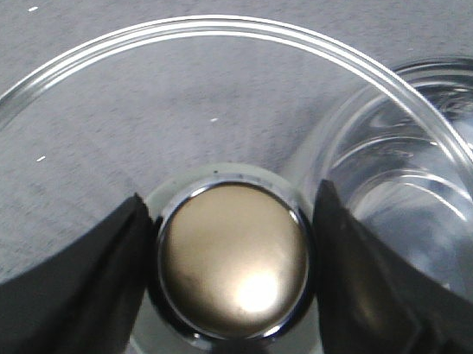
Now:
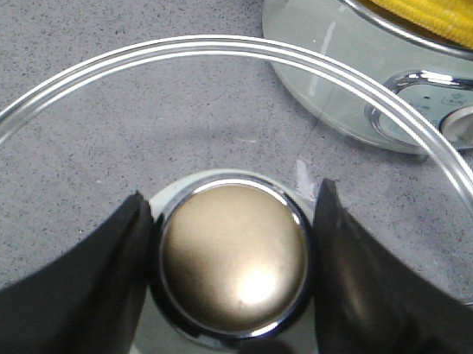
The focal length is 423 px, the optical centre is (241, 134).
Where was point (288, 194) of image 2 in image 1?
moved
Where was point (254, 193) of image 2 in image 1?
moved
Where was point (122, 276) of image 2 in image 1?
on the gripper
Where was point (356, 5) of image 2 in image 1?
out of view
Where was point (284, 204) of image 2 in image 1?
moved
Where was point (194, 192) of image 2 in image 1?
moved
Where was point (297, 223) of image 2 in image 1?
moved
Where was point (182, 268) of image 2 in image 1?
moved
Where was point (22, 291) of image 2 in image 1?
on the gripper
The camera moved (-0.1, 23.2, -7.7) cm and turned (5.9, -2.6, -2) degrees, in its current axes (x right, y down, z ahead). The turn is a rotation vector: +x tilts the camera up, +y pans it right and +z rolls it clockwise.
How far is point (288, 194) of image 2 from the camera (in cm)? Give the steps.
Match in image 1: it moved, so can't triangulate
Depth by eye ≈ 11.7 cm
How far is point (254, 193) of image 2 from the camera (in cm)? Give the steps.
Match in image 1: it moved, so can't triangulate
Depth by eye ≈ 11.5 cm
